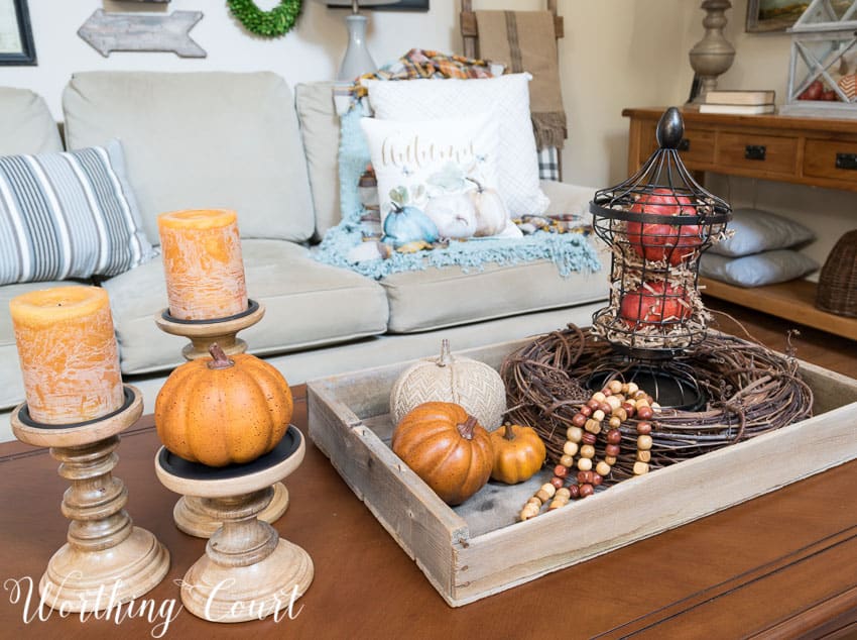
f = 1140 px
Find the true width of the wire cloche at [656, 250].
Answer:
Approx. 0.20 m.
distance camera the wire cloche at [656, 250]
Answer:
Approx. 1.75 m.
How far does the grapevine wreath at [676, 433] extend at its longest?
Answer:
Approx. 0.49 m.
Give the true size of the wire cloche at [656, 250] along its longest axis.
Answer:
Approx. 0.39 m.
